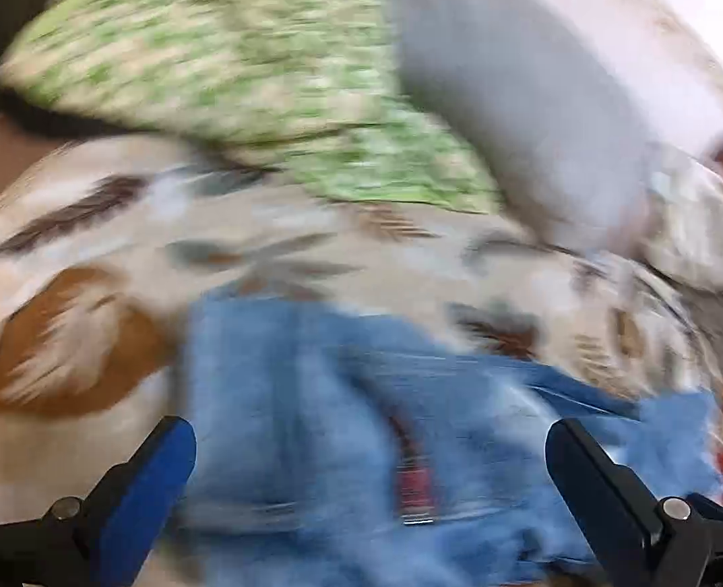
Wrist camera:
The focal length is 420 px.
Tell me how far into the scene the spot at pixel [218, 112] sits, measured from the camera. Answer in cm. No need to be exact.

The depth is 38 centimeters.

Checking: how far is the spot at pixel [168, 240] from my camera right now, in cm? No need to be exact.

The camera is 31 centimeters from the spot at pixel [168, 240].

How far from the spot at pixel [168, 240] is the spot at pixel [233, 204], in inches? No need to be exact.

Roughly 3 inches.

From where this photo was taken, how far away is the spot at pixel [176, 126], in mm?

Approximately 373 millimeters.

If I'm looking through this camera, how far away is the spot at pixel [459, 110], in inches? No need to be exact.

Somewhere near 21 inches.

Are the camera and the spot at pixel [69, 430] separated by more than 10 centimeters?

Yes.

